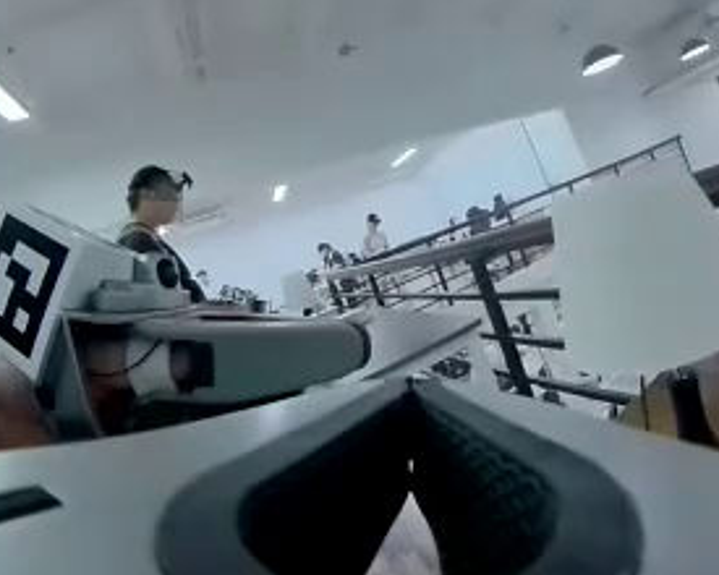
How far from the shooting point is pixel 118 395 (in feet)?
0.573

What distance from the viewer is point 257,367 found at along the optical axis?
0.559ft

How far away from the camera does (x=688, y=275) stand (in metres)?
0.264

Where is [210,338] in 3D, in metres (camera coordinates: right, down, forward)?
(-0.062, 0.022, 0.167)

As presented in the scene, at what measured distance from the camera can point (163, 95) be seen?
3.742m

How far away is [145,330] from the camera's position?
6.75 inches

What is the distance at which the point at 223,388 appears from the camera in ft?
0.554

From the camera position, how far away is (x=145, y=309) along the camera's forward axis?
0.634 feet

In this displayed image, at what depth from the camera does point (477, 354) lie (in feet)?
4.618

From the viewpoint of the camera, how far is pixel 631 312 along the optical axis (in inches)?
11.76

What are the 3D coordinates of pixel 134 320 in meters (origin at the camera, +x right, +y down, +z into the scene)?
(-0.101, 0.017, 0.173)
